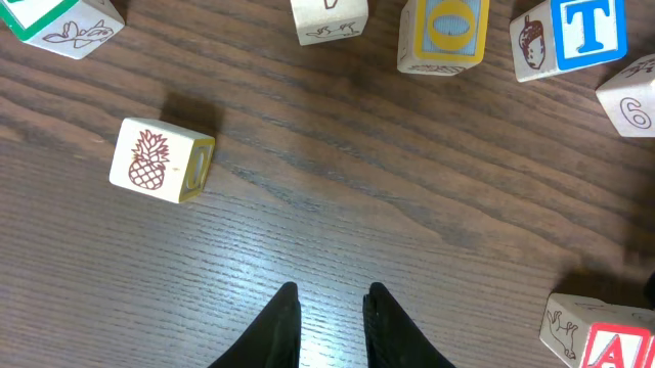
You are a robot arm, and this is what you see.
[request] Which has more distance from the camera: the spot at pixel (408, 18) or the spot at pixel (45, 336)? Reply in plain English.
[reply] Measured from the camera, the farther of the spot at pixel (45, 336) and the spot at pixel (408, 18) is the spot at pixel (45, 336).
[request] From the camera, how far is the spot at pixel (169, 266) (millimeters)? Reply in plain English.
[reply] The z-distance from the camera to the spot at pixel (169, 266) is 176 mm.
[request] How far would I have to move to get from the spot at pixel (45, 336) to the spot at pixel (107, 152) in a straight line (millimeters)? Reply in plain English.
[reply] Straight-line distance, the spot at pixel (45, 336) to the spot at pixel (107, 152): 109 mm.
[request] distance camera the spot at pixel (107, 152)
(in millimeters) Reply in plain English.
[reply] The image puts the spot at pixel (107, 152) at a depth of 166 mm.
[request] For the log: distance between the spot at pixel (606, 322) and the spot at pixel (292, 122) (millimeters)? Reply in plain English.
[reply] The distance from the spot at pixel (606, 322) to the spot at pixel (292, 122) is 179 mm.
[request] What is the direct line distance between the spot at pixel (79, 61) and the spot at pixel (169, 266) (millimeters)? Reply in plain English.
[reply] The Euclidean distance from the spot at pixel (79, 61) to the spot at pixel (169, 266) measures 111 mm.
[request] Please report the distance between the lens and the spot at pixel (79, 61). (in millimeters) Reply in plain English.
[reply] Seen from the camera, the spot at pixel (79, 61) lies at a depth of 160 mm.
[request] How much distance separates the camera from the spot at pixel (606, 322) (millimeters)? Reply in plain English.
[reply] The distance between the lens and the spot at pixel (606, 322) is 156 mm.
